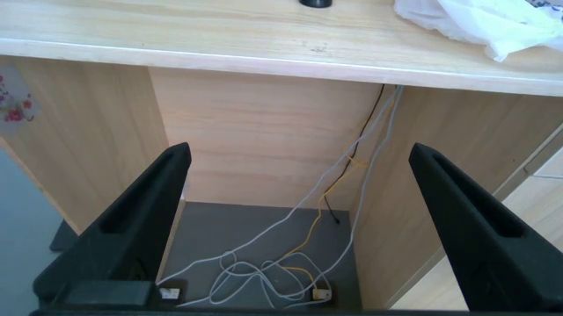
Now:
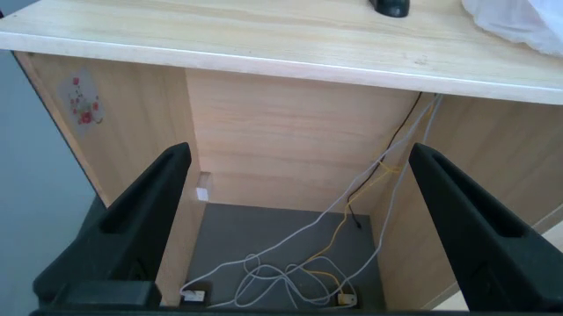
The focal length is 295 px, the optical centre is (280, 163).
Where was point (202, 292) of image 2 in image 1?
[177, 290]
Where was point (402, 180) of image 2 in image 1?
[373, 174]
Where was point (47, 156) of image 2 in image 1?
hidden
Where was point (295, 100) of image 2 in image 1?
[259, 96]
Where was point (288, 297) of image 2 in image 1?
[262, 293]
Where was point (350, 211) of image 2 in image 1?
[327, 207]
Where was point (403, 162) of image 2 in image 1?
[372, 157]
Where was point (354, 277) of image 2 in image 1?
[328, 272]
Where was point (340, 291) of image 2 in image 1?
[314, 286]
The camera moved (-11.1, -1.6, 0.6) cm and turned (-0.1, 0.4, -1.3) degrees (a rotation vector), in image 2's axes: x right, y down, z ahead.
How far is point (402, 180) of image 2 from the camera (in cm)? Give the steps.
In image 1: (373, 174)
Lens distortion: small
Without the rotation = (373, 174) rotated by (0.1, -0.4, 1.3) degrees = (370, 176)
Shift in x = 370 - 402 = -32 px
Pixels from centre = 370 - 280 = 90 px
Depth = (focal length × move right - pixels from centre × move ahead) / shift = (295 × (-11.1) - 90 × 0.6) / (-32) = (-3274.5 - 54) / (-32) = -3328.5 / (-32) = 104.0 cm
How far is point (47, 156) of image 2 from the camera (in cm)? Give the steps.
In image 1: hidden, so can't triangulate
Depth ≈ 103.2 cm
